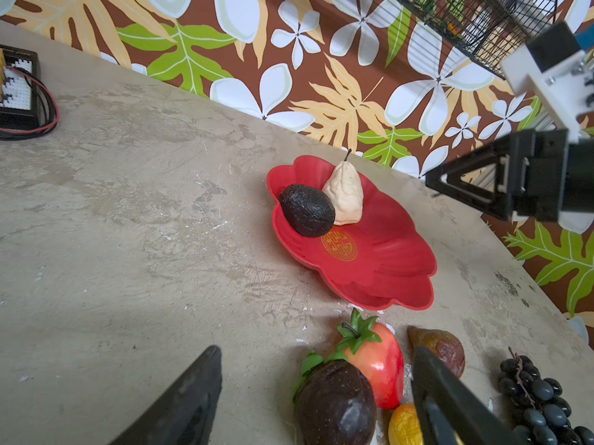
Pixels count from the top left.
**Quick one: depth of the spot at pixel column 570, row 267?**
approximately 565 mm

**What's the z-distance of the spot at pixel column 239, row 31 from the camera?**
approximately 463 mm

**How much distance separates the camera from the spot at pixel column 533, row 135?**
approximately 176 mm

**Find the distance between the spot at pixel column 43, row 396 and the camera.**
approximately 161 mm

**What's the length of the vector from the spot at pixel column 43, row 396 to the spot at pixel column 429, row 319?**
approximately 376 mm

**Does the spot at pixel column 219, row 112 lie farther from the camera than the spot at pixel column 461, row 216? Answer yes or no.**
no

